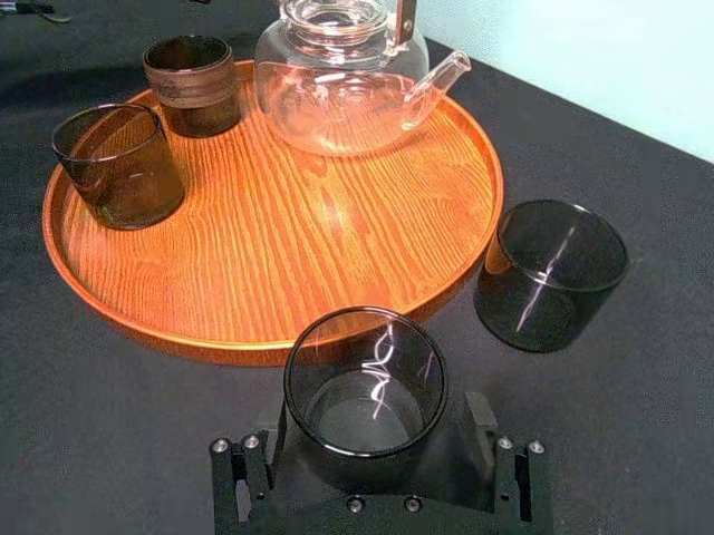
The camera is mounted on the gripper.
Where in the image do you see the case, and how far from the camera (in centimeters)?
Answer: This photo doesn't show any case.
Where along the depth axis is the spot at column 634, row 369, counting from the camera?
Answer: Approximately 24.2cm.
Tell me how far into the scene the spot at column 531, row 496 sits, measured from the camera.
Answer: I'd say 14.0cm.
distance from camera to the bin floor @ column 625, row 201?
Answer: I can't see the bin floor here.
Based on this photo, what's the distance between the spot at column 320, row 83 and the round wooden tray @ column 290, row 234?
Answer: Looks like 11.3cm.
